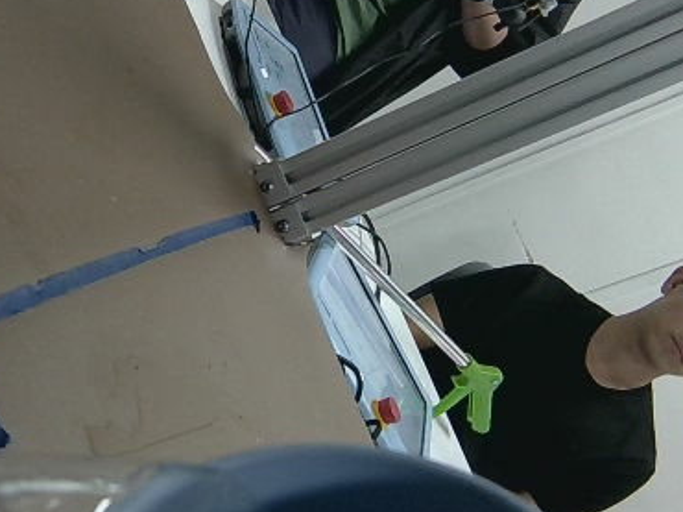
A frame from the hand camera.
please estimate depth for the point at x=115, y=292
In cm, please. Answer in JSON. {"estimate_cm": 41.8}
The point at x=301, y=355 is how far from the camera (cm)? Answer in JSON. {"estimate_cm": 62.3}
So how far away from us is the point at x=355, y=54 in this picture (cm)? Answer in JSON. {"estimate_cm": 160.8}
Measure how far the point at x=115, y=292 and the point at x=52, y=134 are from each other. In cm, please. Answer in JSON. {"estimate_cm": 8.6}
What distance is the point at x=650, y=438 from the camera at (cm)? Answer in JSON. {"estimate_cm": 162.1}
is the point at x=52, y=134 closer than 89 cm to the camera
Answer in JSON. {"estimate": true}
